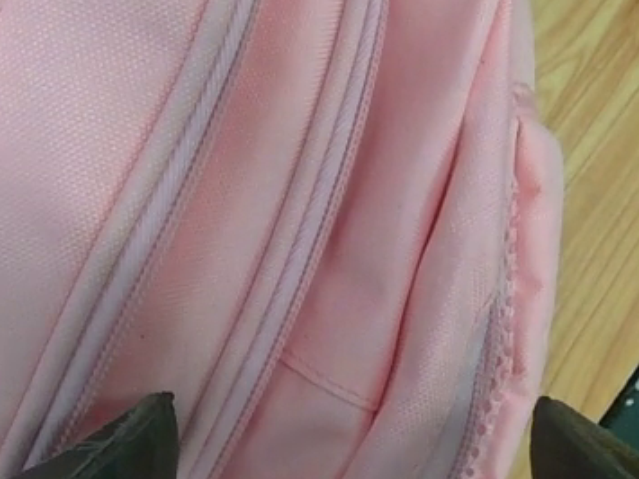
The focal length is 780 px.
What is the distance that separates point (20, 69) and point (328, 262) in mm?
61

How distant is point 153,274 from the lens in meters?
0.139

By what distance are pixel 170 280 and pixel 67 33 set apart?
0.144ft

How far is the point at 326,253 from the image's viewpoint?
149 millimetres

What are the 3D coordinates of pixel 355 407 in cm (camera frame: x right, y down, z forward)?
(0.7, 3.2, 14.5)

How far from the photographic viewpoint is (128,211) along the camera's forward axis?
0.437ft

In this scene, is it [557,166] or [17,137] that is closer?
[17,137]

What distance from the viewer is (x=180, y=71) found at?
0.436 feet

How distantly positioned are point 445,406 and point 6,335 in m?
0.079

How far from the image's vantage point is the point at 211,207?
0.141 metres

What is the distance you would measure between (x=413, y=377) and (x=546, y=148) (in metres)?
0.060

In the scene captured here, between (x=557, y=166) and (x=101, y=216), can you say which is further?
(x=557, y=166)

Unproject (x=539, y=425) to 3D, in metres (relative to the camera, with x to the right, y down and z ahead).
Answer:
(0.040, 0.034, 0.136)

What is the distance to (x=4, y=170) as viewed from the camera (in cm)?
13.0

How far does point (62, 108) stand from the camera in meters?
0.131

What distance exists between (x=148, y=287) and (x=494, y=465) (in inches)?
3.33

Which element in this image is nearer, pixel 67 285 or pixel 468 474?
pixel 67 285

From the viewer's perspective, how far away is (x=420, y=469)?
0.146 m

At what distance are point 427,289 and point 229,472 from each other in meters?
0.052

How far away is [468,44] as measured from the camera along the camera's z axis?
14.6 centimetres

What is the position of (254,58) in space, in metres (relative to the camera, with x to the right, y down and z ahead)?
(-0.011, -0.031, 0.141)
